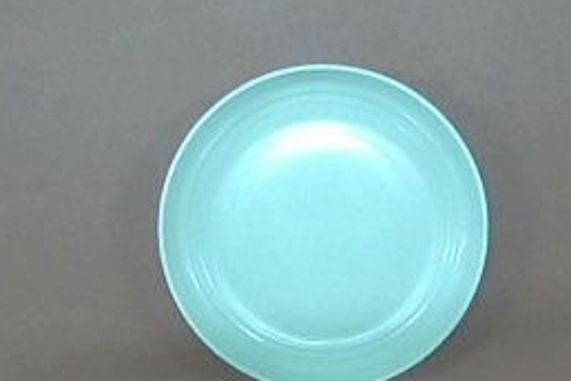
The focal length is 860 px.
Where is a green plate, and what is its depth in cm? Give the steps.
Pixel: (326, 231)
Endpoints: (158, 229), (488, 229)
Apparent size = 488 - 158 = 330 px
True size ≈ 19.8 cm
Distance from the camera = focal length * true size / apparent size = 860 * 19.8 / 330 = 51.6 cm
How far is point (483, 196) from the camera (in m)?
0.509
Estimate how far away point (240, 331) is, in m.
0.536
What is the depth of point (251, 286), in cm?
53.9
